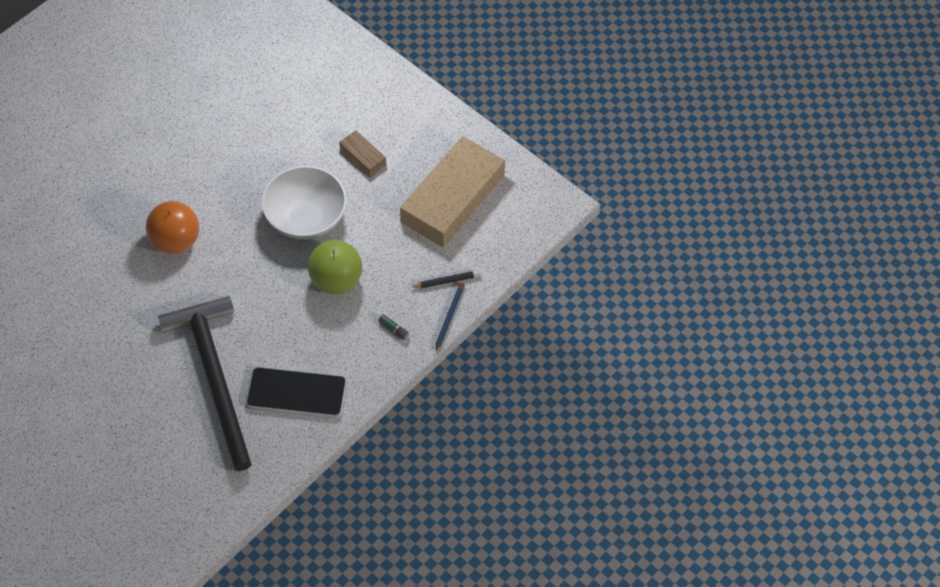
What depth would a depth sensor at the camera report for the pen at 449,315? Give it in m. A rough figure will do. 2.5 metres.
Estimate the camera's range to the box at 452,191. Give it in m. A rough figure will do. 2.6 metres.
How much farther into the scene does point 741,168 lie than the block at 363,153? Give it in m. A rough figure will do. 0.8 metres.
